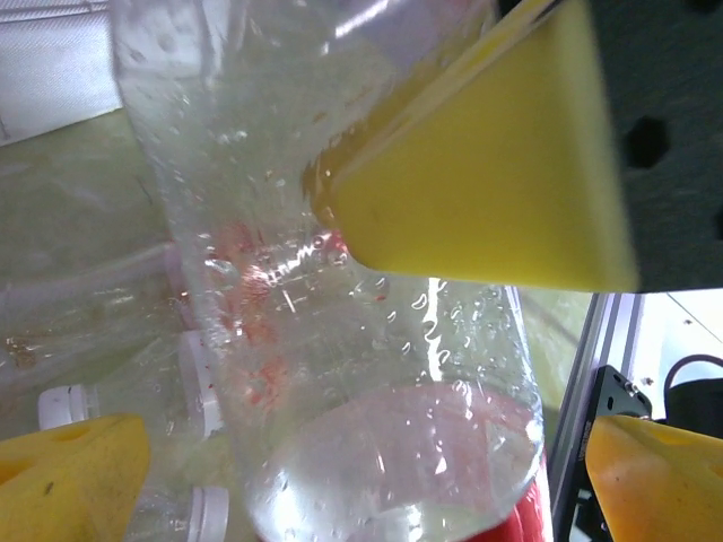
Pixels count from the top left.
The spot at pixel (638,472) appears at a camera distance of 3.0 in.
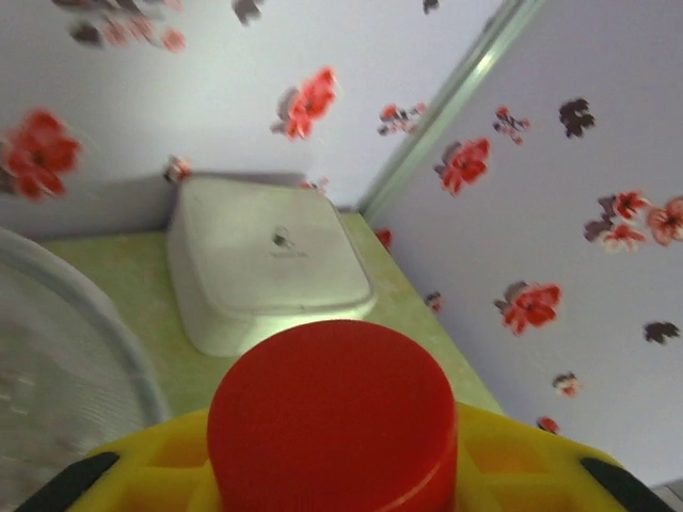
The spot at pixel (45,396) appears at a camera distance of 7.7 in.
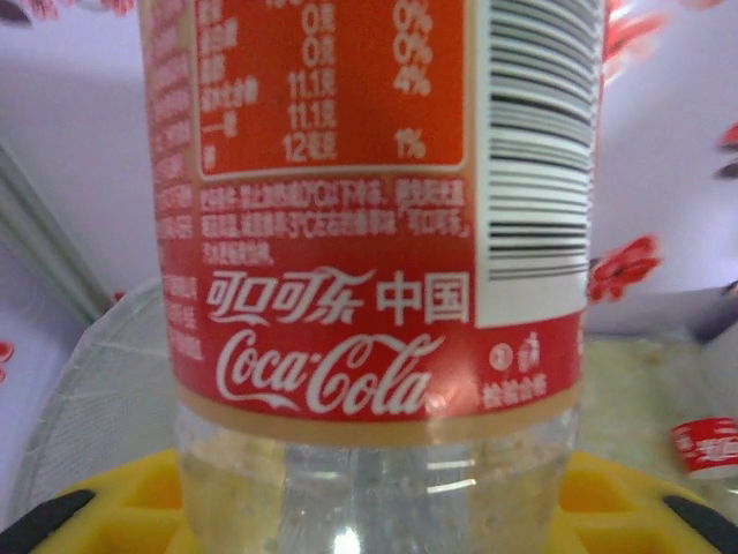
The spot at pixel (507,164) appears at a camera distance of 2.2 in.
